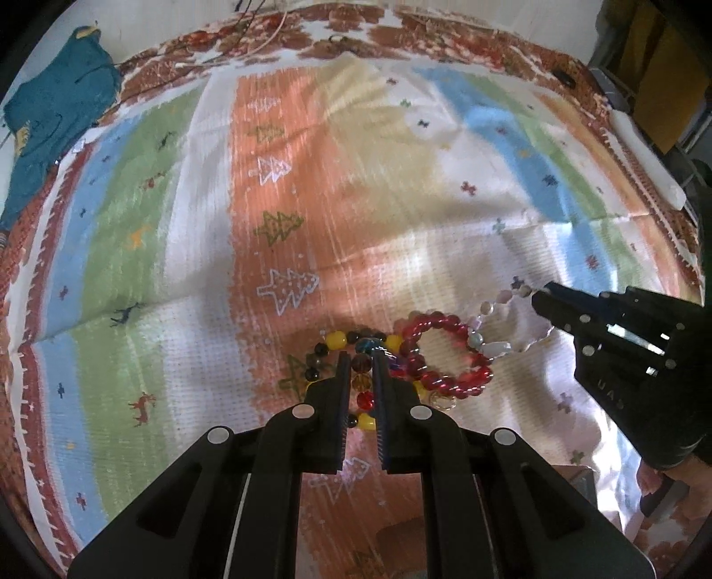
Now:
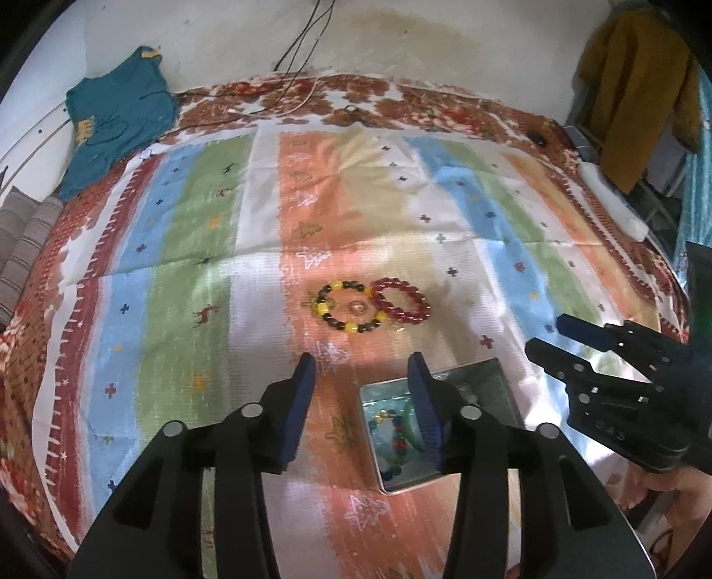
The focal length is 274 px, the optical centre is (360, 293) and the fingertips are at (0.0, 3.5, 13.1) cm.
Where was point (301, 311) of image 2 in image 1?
[280, 399]
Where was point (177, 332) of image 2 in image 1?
[119, 431]
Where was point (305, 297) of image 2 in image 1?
[284, 370]
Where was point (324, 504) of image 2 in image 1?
out of view
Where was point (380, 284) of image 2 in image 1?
[412, 327]
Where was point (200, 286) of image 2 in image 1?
[124, 364]
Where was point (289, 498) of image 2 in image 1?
out of view
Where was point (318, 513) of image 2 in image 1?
out of view
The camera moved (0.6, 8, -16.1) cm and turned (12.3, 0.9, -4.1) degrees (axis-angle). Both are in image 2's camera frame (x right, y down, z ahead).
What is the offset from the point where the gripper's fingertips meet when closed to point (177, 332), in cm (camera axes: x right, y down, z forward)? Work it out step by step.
Same point in image 1: (119, 431)
Lens distortion: too large to triangulate
Estimated depth ≈ 26.2 cm
Right of the camera ≈ -21.2 cm
Down from the camera ≈ 4.4 cm
Offset = (right, down, depth) - fingertips = (-21.2, 4.4, 26.2) - (0.0, 3.5, 13.1) = (-21.2, 0.9, 13.1) cm
Between the fingers? no
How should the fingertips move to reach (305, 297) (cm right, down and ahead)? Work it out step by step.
Same point in image 1: (284, 370)
Lens distortion: small
With the camera's turn undone = (284, 370) rotated by (-12.3, -0.9, 4.1) degrees = (264, 433)
Shift in y = 433 - 297 = 136 px
Pixels from centre = 433 - 293 = 140 px
Depth = (focal length × move down - pixels from centre × move ahead) / shift = (274 × 8 - 140 × (-16.1)) / 136 = (2192 - (-2254)) / 136 = 4446 / 136 = 32.7 cm
Right of the camera ≈ -6.7 cm
Down from the camera ≈ 0.5 cm
Offset = (right, down, depth) - fingertips = (-6.7, 0.5, 32.7) - (0.0, 3.5, 13.1) = (-6.7, -3.0, 19.6) cm
Between the fingers? no
